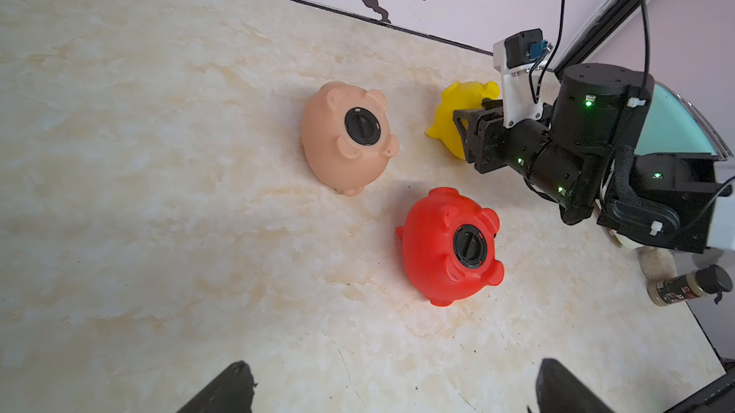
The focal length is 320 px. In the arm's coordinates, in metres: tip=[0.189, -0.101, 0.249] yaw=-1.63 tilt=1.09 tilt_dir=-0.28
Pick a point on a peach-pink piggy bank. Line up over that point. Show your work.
Peach-pink piggy bank: at (351, 144)
Going straight down, the gripper lands at: (289, 406)
Offset right in the picture ≈ 0.015 m
Offset up in the picture ≈ 0.215 m
Picture right, in the arm's axes = (cos(yaw), sin(yaw)) = (cos(-1.63), sin(-1.63)) = (-0.059, -0.998)
Picture up, in the arm's axes = (-sin(yaw), cos(yaw)) = (0.998, -0.059)
Move = offset right × picture right + offset up × picture up = 0.015 × (-0.059, -0.998) + 0.215 × (0.998, -0.059) = (0.214, -0.028) m
Goal = tip + move = (0.189, -0.101) + (0.214, -0.028) = (0.403, -0.129) m
Distance to move = √(0.214² + (-0.028)²) = 0.216 m
Lined up to begin with (within 0.02 m)? 0.216 ≥ 0.02, so no
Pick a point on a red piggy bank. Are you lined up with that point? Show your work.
Red piggy bank: at (449, 231)
Going straight down, the gripper lands at: (289, 406)
Offset right in the picture ≈ 0.122 m
Offset up in the picture ≈ 0.139 m
Picture right, in the arm's axes = (cos(yaw), sin(yaw)) = (cos(-1.63), sin(-1.63)) = (-0.059, -0.998)
Picture up, in the arm's axes = (-sin(yaw), cos(yaw)) = (0.998, -0.059)
Move = offset right × picture right + offset up × picture up = 0.122 × (-0.059, -0.998) + 0.139 × (0.998, -0.059) = (0.132, -0.130) m
Goal = tip + move = (0.189, -0.101) + (0.132, -0.130) = (0.321, -0.231) m
Distance to move = √(0.132² + (-0.130)²) = 0.185 m
Lined up (within 0.02 m)? 0.185 ≥ 0.02, so no
